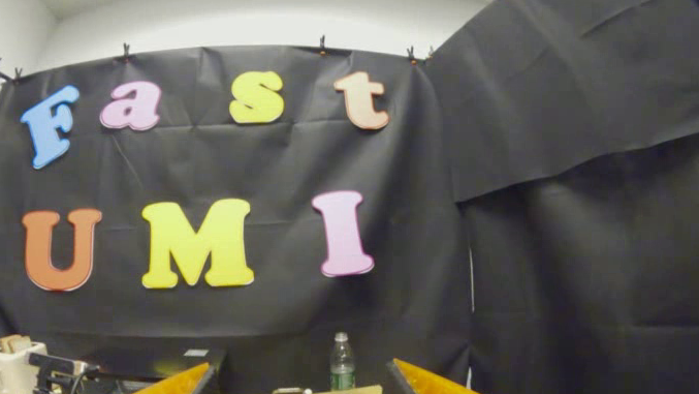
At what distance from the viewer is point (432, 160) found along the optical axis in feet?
4.141

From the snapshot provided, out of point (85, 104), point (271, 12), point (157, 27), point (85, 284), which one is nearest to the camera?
point (85, 284)

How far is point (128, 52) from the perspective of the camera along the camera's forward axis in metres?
1.041

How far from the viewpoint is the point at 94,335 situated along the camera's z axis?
2.269 ft

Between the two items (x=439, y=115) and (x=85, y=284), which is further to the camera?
(x=439, y=115)

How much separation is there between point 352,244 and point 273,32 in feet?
3.920

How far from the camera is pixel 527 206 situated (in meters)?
0.856

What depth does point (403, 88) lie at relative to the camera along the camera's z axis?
1361 millimetres

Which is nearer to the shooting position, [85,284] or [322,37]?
[85,284]

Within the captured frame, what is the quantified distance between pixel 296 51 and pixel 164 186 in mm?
845

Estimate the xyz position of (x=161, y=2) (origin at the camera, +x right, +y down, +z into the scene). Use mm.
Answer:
(-877, -1193, 1220)

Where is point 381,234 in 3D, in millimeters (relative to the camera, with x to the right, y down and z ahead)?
(110, 140, 1113)

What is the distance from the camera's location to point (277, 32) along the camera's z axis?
1411 mm

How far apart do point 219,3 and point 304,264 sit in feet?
4.973

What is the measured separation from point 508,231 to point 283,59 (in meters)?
1.112

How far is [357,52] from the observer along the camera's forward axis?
138.8 centimetres

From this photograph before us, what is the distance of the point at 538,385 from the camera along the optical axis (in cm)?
67.2

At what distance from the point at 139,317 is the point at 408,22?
6.667 feet

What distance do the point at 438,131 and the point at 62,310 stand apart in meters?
1.548

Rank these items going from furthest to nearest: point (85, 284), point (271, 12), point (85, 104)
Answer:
1. point (271, 12)
2. point (85, 104)
3. point (85, 284)

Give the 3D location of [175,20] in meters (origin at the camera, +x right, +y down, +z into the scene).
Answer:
(-0.758, -0.994, 1.200)

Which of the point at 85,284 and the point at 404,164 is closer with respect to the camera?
the point at 85,284

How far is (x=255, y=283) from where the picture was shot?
3.096 ft
